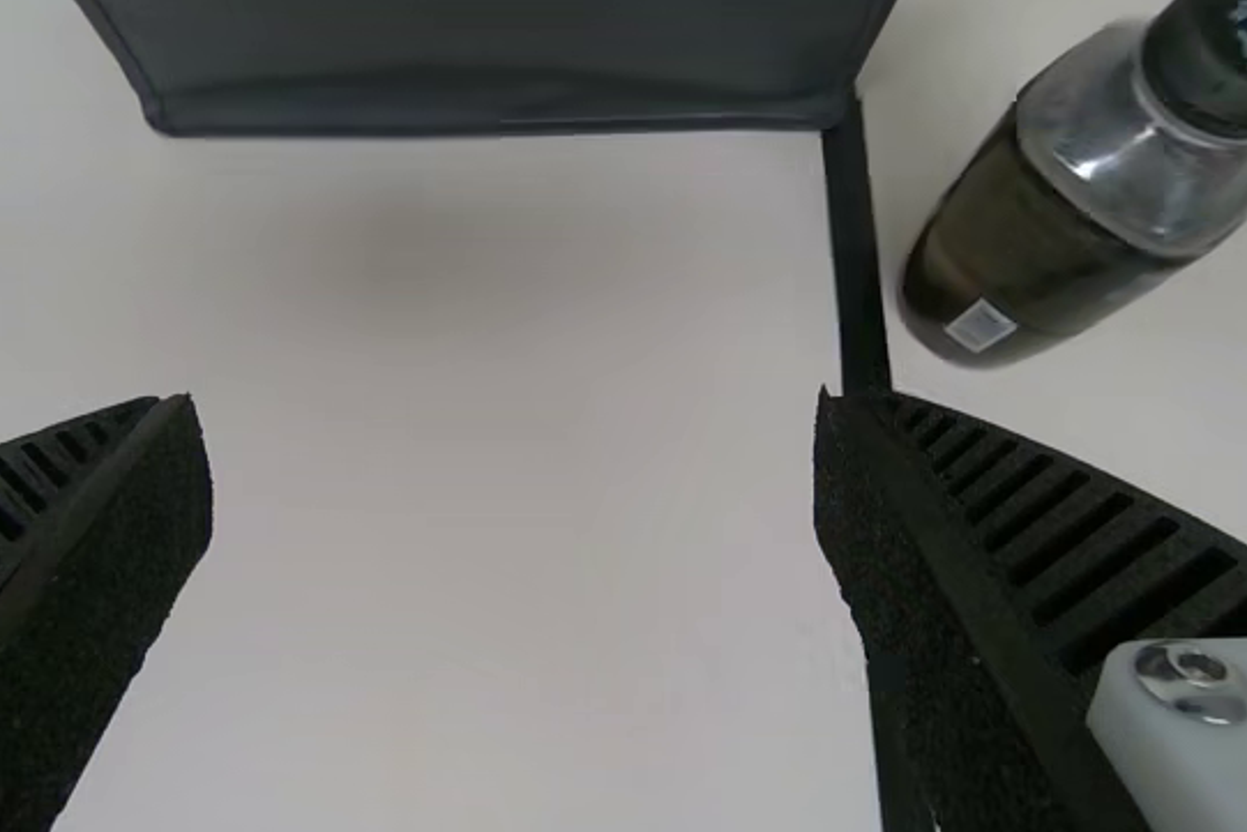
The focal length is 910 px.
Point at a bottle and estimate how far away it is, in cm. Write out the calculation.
Pixel: (1047, 231)
Edges: (1058, 58), (1185, 267)
Size in pixels = sqrt((1185 - 1058)^2 + (267 - 58)^2) = 245 px
True size ≈ 6.7 cm
Distance from the camera = focal length * true size / size in pixels = 910 * 6.7 / 245 = 24.9 cm
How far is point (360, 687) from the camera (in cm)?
31.0
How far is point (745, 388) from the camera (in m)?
0.347
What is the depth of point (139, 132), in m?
0.381
